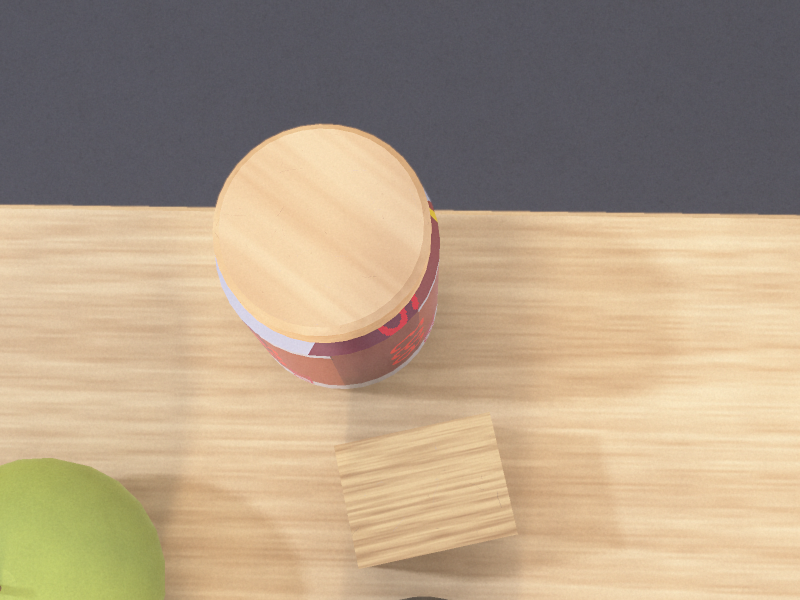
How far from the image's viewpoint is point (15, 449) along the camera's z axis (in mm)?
400

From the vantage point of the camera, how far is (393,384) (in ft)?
1.319

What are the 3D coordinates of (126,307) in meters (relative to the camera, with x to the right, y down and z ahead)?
(-0.096, 0.003, 0.410)

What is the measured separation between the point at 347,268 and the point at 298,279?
1.3cm

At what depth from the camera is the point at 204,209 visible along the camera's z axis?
1.369ft

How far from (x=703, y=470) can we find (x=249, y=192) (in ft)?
0.605

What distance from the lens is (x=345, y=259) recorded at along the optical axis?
311 mm

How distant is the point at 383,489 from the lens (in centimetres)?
35.2

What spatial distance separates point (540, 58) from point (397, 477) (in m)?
0.779

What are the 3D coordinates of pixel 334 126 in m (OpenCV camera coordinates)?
(-0.018, -0.048, 0.320)

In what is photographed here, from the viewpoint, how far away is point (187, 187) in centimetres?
105.3

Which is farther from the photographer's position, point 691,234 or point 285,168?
point 691,234

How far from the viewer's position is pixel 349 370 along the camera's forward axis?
1.169 ft

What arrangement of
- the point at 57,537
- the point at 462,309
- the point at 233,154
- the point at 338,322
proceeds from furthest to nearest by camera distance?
the point at 233,154 → the point at 462,309 → the point at 57,537 → the point at 338,322

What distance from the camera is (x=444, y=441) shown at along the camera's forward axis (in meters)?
0.354

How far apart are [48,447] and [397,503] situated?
0.130 metres

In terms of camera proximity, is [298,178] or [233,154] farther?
[233,154]
